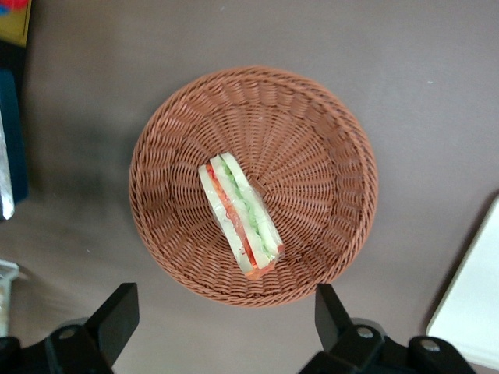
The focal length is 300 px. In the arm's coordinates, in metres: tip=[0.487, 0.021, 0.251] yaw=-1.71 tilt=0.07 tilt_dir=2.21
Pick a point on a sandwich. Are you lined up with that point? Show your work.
Sandwich: at (239, 214)
Where the gripper would land: (247, 204)
Gap right in the image ≈ -0.009 m
Gap up in the image ≈ -0.009 m
Image right, in the arm's axes = (cos(yaw), sin(yaw)) = (cos(-1.71), sin(-1.71)) = (-0.139, -0.990)
Image up, in the arm's axes = (-sin(yaw), cos(yaw)) = (0.990, -0.139)
Move = gap right × image right + gap up × image up = -0.009 × (-0.139, -0.990) + (-0.009) × (0.990, -0.139) = (-0.008, 0.010) m
Goal = tip + move = (0.487, 0.021) + (-0.008, 0.010) = (0.479, 0.031) m
Distance to move = √((-0.008)² + 0.010²) = 0.013 m
Lined up (within 0.02 m)? 0.013 < 0.02, so yes
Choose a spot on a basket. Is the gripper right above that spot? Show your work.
Basket: at (312, 139)
Where the gripper would land: (247, 204)
Gap right in the image ≈ 0.078 m
Gap up in the image ≈ 0.066 m
Image right, in the arm's axes = (cos(yaw), sin(yaw)) = (cos(-1.71), sin(-1.71)) = (-0.139, -0.990)
Image up, in the arm's axes = (-sin(yaw), cos(yaw)) = (0.990, -0.139)
Move = gap right × image right + gap up × image up = 0.078 × (-0.139, -0.990) + 0.066 × (0.990, -0.139) = (0.054, -0.086) m
Goal = tip + move = (0.487, 0.021) + (0.054, -0.086) = (0.541, -0.065) m
Distance to move = √(0.054² + (-0.086)²) = 0.102 m
Lined up (within 0.02 m)? 0.102 ≥ 0.02, so no
